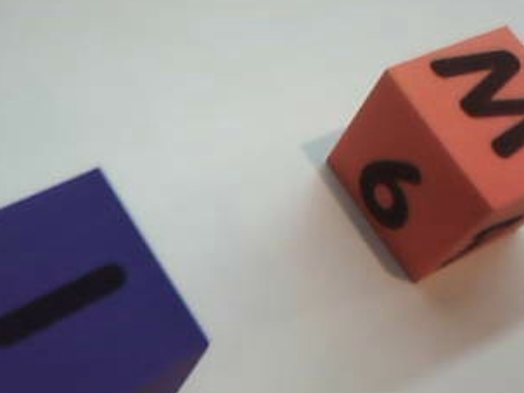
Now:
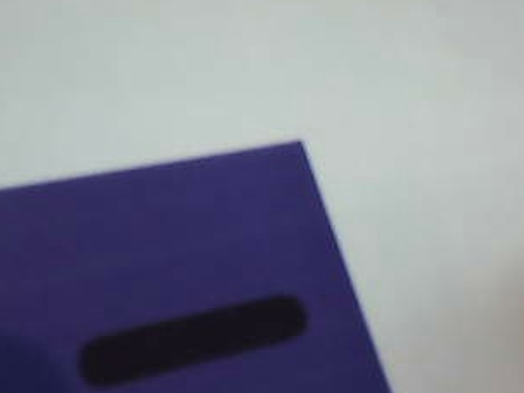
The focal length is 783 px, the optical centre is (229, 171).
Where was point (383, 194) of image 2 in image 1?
[178, 189]
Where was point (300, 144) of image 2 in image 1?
[98, 169]
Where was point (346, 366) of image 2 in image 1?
[154, 294]
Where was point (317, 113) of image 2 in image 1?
[119, 143]
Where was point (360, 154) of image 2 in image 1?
[157, 165]
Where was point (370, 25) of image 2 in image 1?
[144, 69]
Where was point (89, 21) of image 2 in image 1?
out of view
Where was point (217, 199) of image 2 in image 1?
[52, 217]
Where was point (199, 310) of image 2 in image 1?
[57, 286]
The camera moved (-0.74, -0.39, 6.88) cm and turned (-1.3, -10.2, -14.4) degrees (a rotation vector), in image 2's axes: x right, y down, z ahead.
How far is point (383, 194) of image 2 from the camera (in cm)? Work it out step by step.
Match in image 1: (178, 189)
Lens distortion: small
Corrected for the turn = (178, 189) rotated by (1.3, 10.2, 14.4) degrees = (316, 176)
Shift in x = 316 - 383 = -67 px
Pixels from centre = 316 - 229 = 87 px
Depth = (focal length × move right - pixels from centre × move ahead) / shift = (783 × (-0.74) - 87 × 6.88) / (-67) = (-579.42 - 598.56) / (-67) = -1177.98 / (-67) = 17.6 cm
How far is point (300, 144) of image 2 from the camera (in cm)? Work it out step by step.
Match in image 1: (98, 169)
Lens distortion: small
Corrected for the turn = (98, 169) rotated by (1.3, 10.2, 14.4) degrees = (244, 137)
Shift in x = 244 - 300 = -56 px
Pixels from centre = 244 - 229 = 15 px
Depth = (focal length × move right - pixels from centre × move ahead) / shift = (783 × (-0.74) - 15 × 6.88) / (-56) = (-579.42 - 103.2) / (-56) = -682.62 / (-56) = 12.2 cm
